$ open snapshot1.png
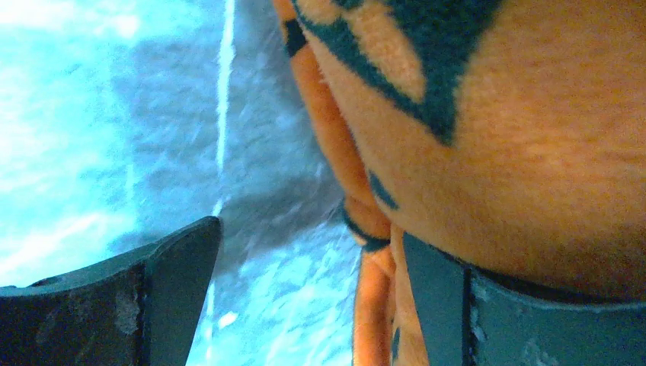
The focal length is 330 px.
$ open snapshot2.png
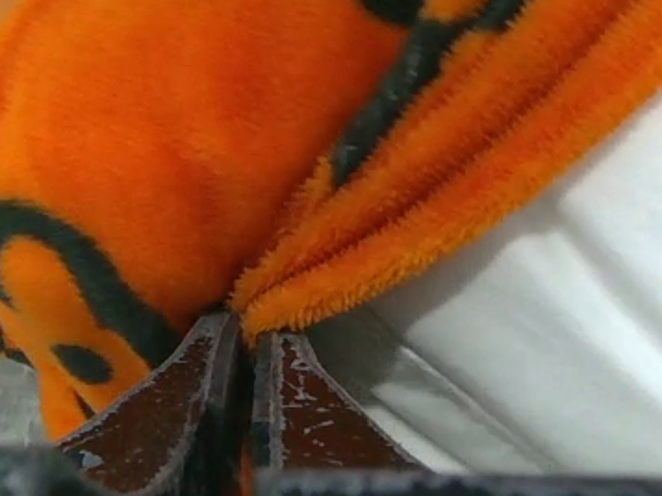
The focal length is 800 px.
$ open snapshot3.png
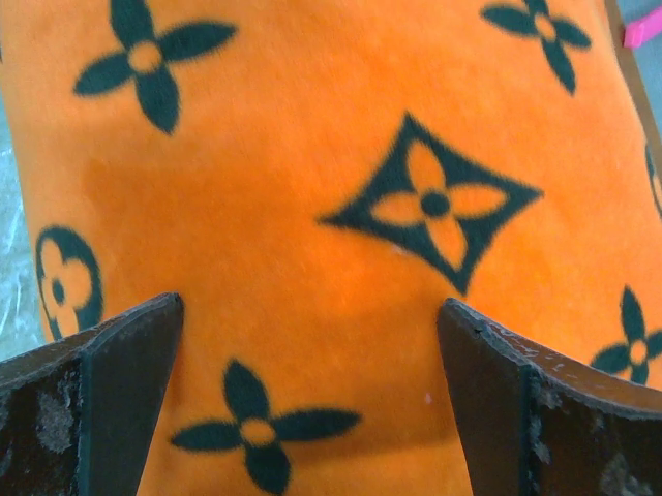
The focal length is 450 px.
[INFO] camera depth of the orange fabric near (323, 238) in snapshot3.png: 15 cm
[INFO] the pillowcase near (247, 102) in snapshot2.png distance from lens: 14 cm
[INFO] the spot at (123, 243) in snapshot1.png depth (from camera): 13 cm
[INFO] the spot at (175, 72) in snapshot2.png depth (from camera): 14 cm
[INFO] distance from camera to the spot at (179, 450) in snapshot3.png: 15 cm
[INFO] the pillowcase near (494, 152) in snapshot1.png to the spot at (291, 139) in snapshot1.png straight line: 11 cm
